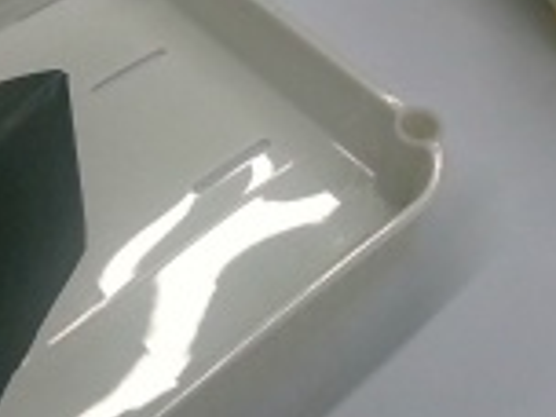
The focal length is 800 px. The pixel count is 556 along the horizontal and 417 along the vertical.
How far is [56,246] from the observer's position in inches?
3.78

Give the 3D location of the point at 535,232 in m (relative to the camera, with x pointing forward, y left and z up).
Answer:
(0.281, -0.093, -0.008)

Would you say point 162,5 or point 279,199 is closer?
point 279,199

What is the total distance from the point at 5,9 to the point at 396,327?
0.210 metres

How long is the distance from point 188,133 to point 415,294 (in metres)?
0.105

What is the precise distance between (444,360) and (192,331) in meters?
0.081

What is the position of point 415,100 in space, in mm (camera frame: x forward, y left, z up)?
(317, -56, 44)

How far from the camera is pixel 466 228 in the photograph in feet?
0.928

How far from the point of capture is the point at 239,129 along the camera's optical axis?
30.5 centimetres

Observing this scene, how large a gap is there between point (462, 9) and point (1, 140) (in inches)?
11.70

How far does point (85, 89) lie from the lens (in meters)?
0.316

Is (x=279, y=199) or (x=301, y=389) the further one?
(x=279, y=199)

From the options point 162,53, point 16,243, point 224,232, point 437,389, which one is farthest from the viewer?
point 162,53

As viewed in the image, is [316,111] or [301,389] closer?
[301,389]

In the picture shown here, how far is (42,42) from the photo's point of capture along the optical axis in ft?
1.083

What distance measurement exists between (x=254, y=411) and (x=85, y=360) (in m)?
0.055

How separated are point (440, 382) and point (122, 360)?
9.9 centimetres

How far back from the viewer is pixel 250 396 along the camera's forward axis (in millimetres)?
248

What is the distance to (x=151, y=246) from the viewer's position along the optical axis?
278mm

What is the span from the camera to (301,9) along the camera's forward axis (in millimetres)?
345

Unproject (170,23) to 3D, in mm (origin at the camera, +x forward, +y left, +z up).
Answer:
(336, 45, 79)

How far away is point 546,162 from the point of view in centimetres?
29.9

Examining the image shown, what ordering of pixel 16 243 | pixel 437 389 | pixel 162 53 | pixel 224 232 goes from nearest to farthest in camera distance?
pixel 16 243
pixel 437 389
pixel 224 232
pixel 162 53
